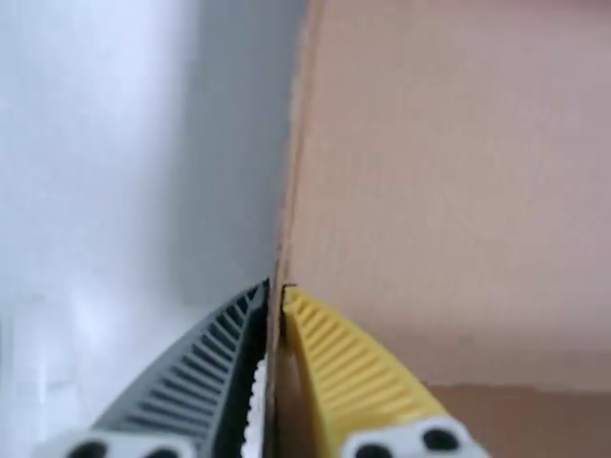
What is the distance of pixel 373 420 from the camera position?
0.262 feet

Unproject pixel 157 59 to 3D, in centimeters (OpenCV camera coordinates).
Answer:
(-4.7, -5.5, 13.8)

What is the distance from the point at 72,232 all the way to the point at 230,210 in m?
0.051

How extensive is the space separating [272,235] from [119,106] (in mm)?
64

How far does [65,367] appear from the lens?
5.43 inches

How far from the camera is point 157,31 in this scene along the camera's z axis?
0.450 feet

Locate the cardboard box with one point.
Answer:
[449,171]

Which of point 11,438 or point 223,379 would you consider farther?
point 11,438

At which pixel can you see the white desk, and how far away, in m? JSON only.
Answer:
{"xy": [115, 142], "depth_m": 0.139}

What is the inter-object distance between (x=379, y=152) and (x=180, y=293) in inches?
3.12

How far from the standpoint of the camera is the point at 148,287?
0.142m

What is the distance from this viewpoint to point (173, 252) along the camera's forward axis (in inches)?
5.58

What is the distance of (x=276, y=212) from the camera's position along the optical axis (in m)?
0.142

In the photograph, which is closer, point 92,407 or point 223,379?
point 223,379

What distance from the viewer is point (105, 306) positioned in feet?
0.461

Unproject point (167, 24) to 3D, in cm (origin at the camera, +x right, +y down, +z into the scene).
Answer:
(-4.4, -6.6, 13.7)

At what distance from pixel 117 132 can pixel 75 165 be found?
0.056ft

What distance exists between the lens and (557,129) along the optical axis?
0.456 ft
